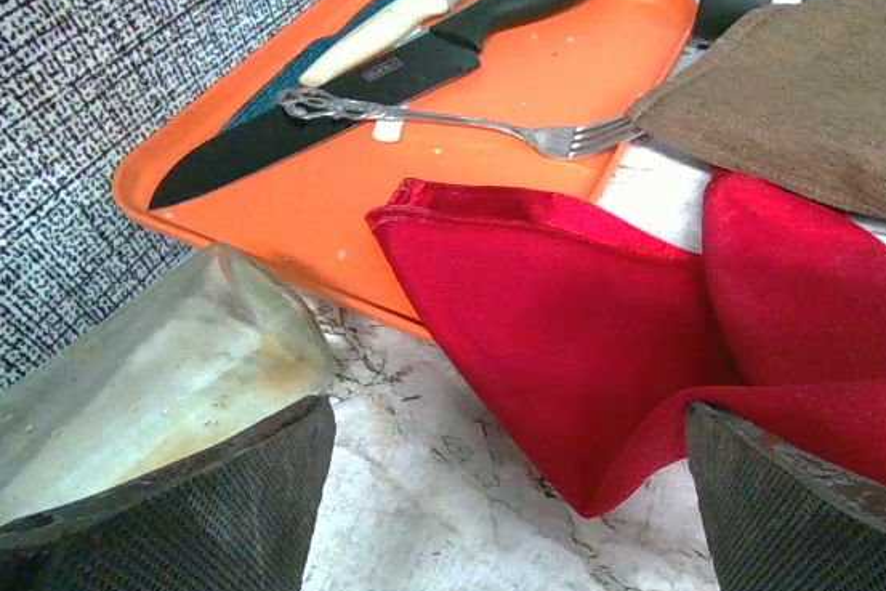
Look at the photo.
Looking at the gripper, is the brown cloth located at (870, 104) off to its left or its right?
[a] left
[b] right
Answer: [b] right
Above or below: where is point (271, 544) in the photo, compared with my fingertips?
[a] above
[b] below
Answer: [b] below
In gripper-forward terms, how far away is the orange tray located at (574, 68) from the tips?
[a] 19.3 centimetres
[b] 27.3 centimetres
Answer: [b] 27.3 centimetres
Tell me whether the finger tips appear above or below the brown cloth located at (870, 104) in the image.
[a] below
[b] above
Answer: [a] below
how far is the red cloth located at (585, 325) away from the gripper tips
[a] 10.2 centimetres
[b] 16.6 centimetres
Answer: [a] 10.2 centimetres
